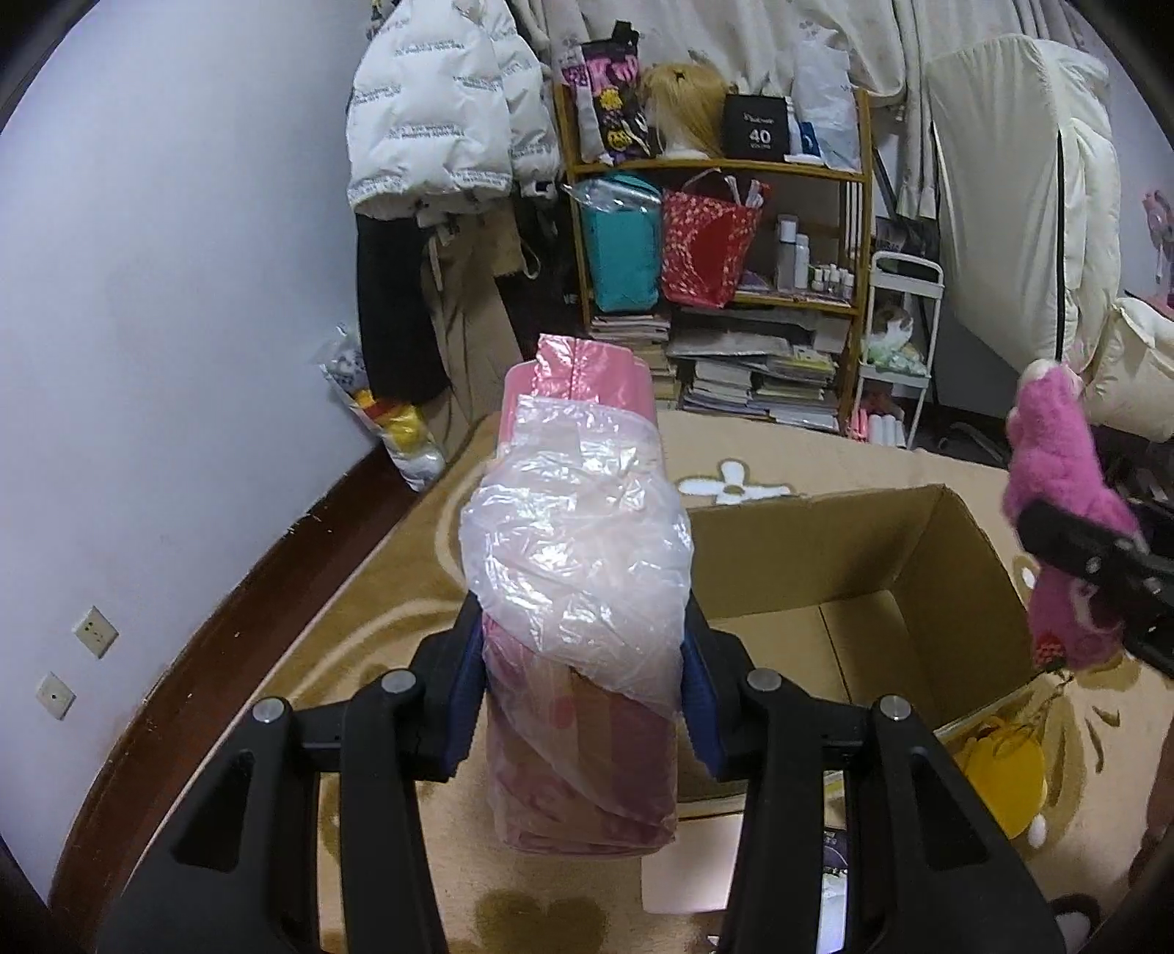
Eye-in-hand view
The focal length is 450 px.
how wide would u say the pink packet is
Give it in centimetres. 4.9 centimeters wide.
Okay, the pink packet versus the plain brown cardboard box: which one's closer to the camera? The pink packet is closer.
